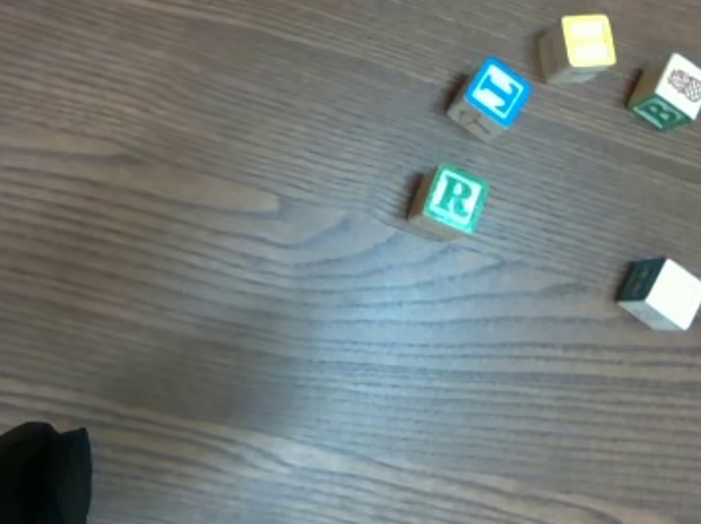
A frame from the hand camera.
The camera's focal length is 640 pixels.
<question>how much distance between gripper fingers and the blue-picture cube at (491, 95)
Use cm.</question>
<answer>Roughly 28.1 centimetres</answer>
